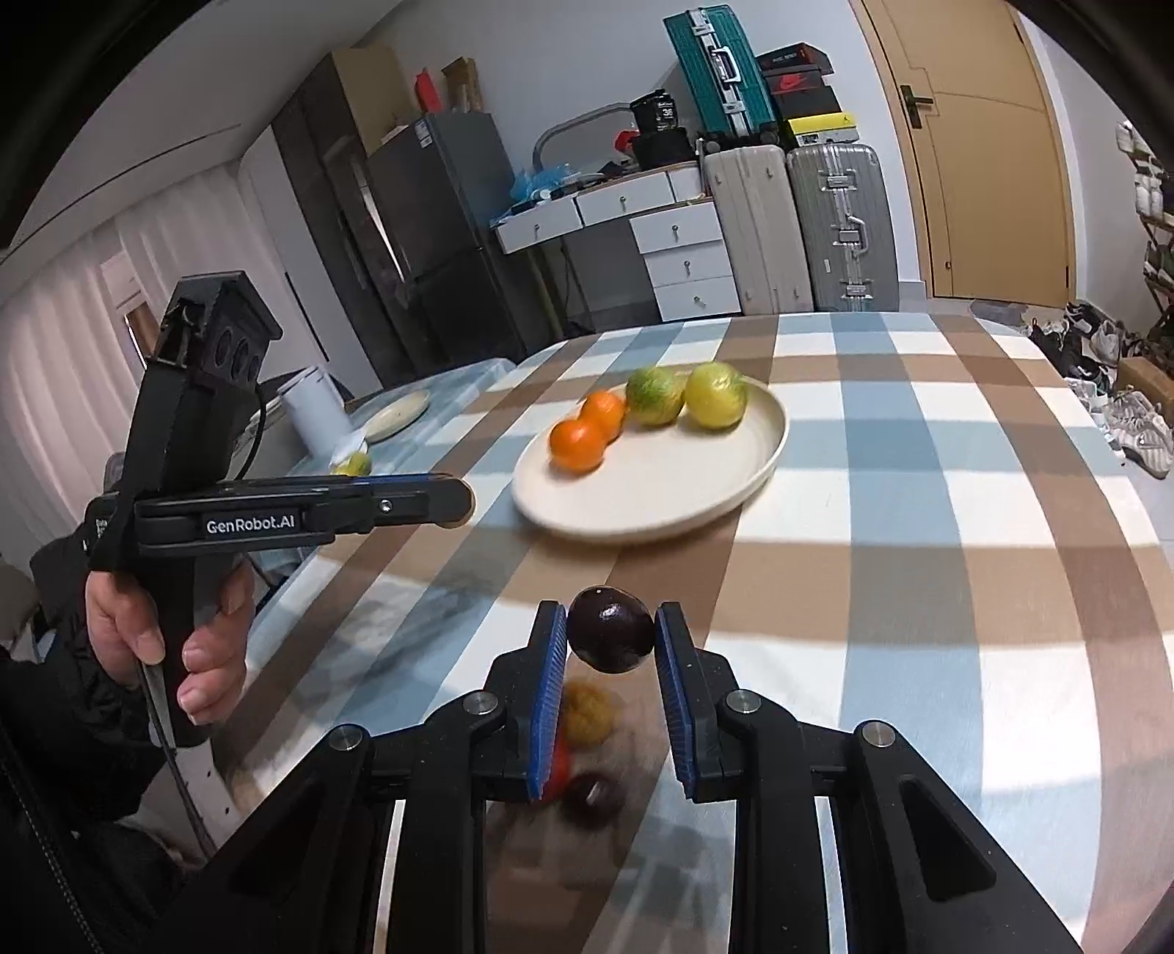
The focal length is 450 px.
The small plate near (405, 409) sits 92 cm from the camera.
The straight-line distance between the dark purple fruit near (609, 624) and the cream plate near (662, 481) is 19 cm.
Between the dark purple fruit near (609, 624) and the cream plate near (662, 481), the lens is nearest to the dark purple fruit.
